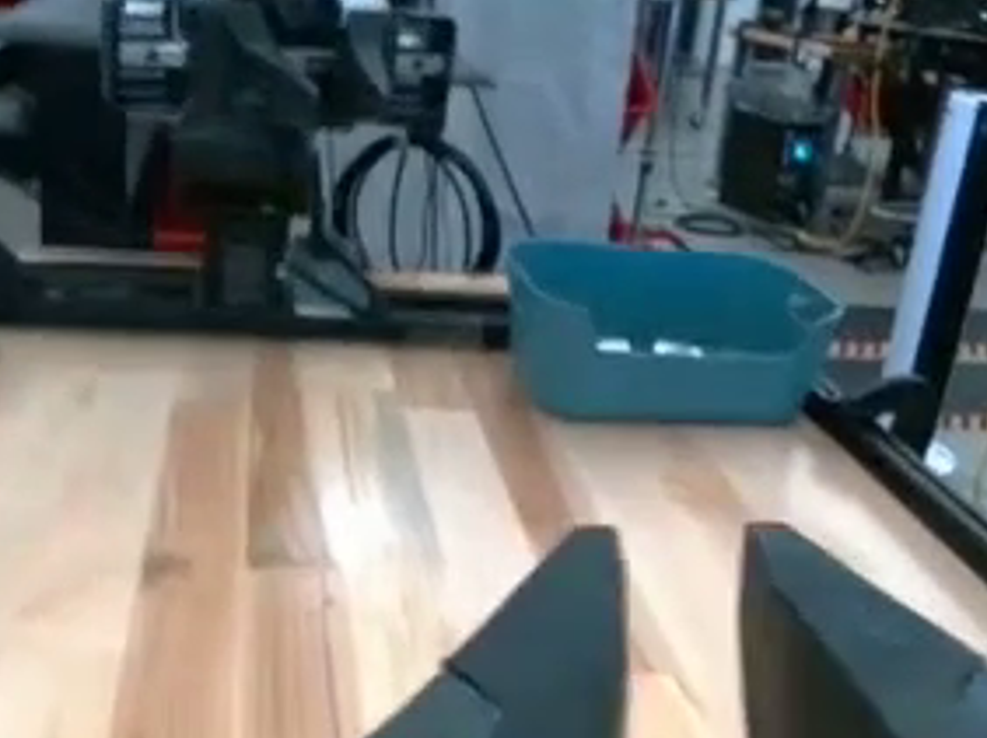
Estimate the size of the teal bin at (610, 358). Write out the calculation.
Actual span ≈ 19.9 cm
Edge pixels: (513, 327), (831, 341)
Apparent span = √((831 - 513)² + (341 - 327)²) = 318 px
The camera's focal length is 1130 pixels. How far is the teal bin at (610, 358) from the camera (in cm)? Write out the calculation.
Distance from the camera = focal length · actual span / apparent span = 1130 · 19.9 / 318 = 70.7 cm
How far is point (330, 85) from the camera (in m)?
0.58
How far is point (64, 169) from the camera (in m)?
1.04
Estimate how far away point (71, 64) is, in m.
1.00
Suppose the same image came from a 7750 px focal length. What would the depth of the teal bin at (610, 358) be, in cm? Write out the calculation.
Distance from the camera = focal length · actual span / apparent span = 7750 · 19.9 / 318 = 485.0 cm
